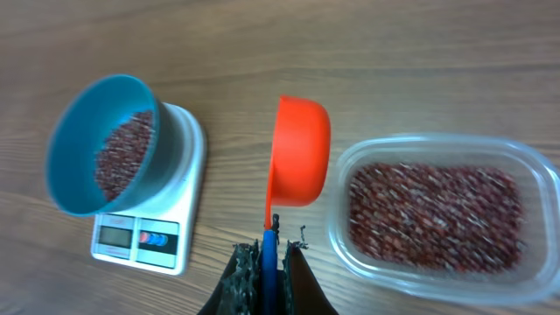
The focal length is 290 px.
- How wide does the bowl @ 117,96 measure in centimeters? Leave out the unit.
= 16.7
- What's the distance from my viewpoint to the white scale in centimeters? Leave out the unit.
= 36.5
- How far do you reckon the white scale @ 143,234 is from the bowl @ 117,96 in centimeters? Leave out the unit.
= 18.3
